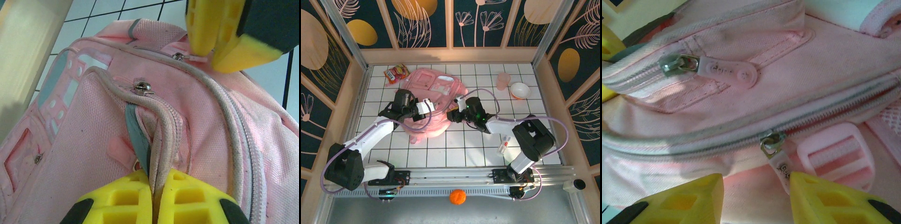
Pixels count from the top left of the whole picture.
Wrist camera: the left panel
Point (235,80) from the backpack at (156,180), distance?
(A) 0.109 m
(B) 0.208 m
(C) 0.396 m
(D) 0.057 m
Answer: (A) 0.109 m
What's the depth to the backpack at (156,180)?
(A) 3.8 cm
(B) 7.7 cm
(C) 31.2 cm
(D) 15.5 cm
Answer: (B) 7.7 cm
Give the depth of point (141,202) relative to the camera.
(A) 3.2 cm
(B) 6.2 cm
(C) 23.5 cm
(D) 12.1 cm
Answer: (B) 6.2 cm
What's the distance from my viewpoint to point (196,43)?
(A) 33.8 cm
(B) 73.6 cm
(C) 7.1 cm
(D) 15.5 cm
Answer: (D) 15.5 cm
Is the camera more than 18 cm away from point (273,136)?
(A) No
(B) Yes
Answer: (A) No
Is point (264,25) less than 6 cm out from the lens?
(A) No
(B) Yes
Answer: (A) No
